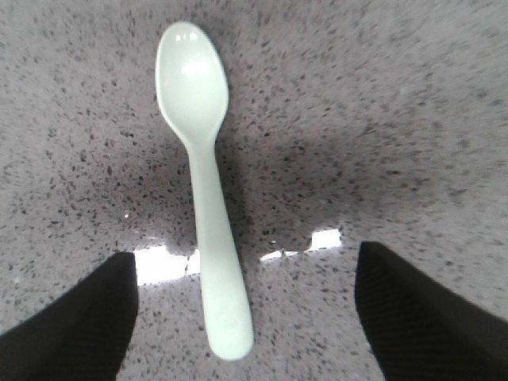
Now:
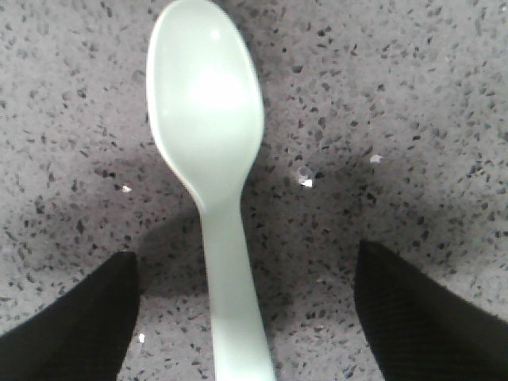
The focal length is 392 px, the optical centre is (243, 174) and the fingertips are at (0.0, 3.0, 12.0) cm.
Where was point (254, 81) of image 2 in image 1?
[221, 70]
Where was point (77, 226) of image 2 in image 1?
[107, 170]
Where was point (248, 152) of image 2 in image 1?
[218, 114]
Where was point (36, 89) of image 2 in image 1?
[86, 80]
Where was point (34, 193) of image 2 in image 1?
[80, 147]
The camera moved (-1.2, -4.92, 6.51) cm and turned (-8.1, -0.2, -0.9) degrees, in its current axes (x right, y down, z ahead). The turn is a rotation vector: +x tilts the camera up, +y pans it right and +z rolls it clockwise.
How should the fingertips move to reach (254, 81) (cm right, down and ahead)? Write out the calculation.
In image 1: (221, 70)
Lens distortion: small
With the camera's turn undone = (221, 70) rotated by (8.1, 0.2, 0.9) degrees = (223, 8)
Shift in y = 8 - 81 = -73 px
Pixels from centre = 8 - 174 = -166 px
Depth = (focal length · move down - pixels from centre · move ahead) / shift = (392 · (-4.92) - (-166) · 6.51) / (-73) = (-1928.64 - (-1080.66)) / (-73) = -847.98 / (-73) = 11.6 cm
Right of the camera = (x - centre x) · depth / focal length = (254 - 243) · 11.6 / 392 = 0.3 cm
Down from the camera = (y - centre y) · depth / focal length = (81 - 174) · 11.6 / 392 = -2.8 cm
Offset = (right, down, depth) - fingertips = (0.3, -2.8, 11.6) - (0.0, 3.0, 12.0) = (0.3, -5.8, -0.4) cm
Between the fingers? no
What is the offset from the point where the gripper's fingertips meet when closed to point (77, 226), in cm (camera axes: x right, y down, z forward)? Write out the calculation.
In image 1: (107, 170)
Lens distortion: small
With the camera's turn undone = (107, 170) rotated by (8.1, 0.2, 0.9) degrees = (107, 112)
Shift in y = 112 - 226 = -114 px
Pixels from centre = 112 - 174 = -62 px
Depth = (focal length · move down - pixels from centre · move ahead) / shift = (392 · (-4.92) - (-62) · 6.51) / (-114) = (-1928.64 - (-403.62)) / (-114) = -1525.02 / (-114) = 13.4 cm
Right of the camera = (x - centre x) · depth / focal length = (77 - 243) · 13.4 / 392 = -5.7 cm
Down from the camera = (y - centre y) · depth / focal length = (226 - 174) · 13.4 / 392 = 1.8 cm
Offset = (right, down, depth) - fingertips = (-5.7, 1.8, 13.4) - (0.0, 3.0, 12.0) = (-5.7, -1.2, 1.4) cm
Between the fingers? no
